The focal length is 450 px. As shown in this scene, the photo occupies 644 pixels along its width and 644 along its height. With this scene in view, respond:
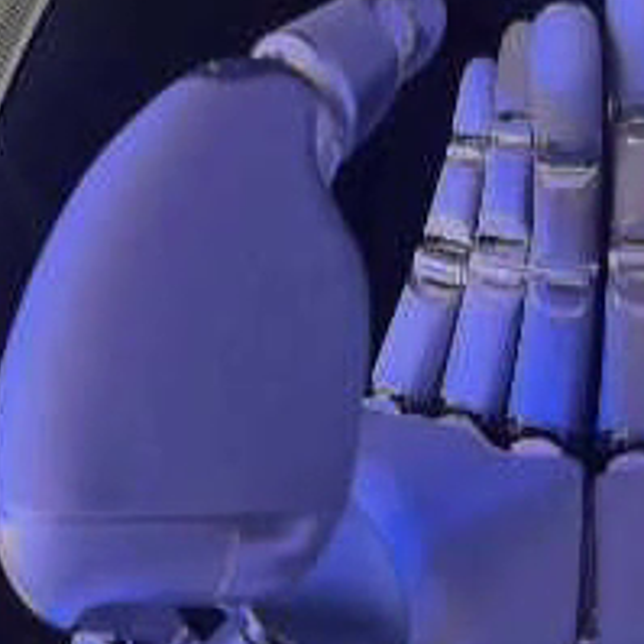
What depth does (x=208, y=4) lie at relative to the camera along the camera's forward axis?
0.87 meters

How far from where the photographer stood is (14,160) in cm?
119.8

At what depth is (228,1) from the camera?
33.09 inches

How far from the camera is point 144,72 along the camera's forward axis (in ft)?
3.10

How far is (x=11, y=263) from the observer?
3.729ft

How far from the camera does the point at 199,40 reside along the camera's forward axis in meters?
0.87

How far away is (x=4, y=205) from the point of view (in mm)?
1193

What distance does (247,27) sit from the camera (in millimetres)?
802

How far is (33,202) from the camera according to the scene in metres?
1.11
